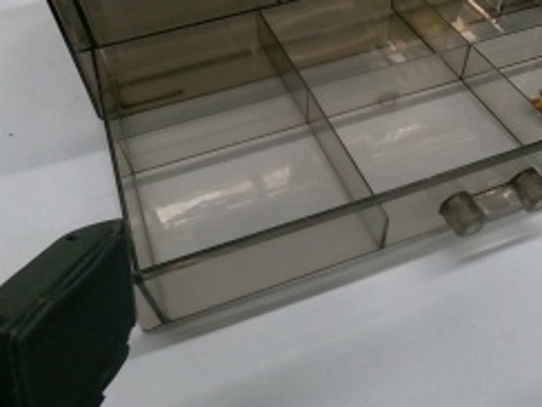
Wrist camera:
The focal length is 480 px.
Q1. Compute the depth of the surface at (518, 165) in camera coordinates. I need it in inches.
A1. It's about 5.7 in away.

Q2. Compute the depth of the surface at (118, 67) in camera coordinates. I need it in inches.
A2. It's about 7.5 in away.

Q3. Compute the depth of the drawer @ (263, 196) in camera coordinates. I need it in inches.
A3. It's about 7.0 in away.

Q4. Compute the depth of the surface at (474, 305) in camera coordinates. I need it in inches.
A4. It's about 5.6 in away.

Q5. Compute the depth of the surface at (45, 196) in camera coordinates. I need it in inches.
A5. It's about 7.3 in away.

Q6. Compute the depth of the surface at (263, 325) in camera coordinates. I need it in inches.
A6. It's about 5.7 in away.

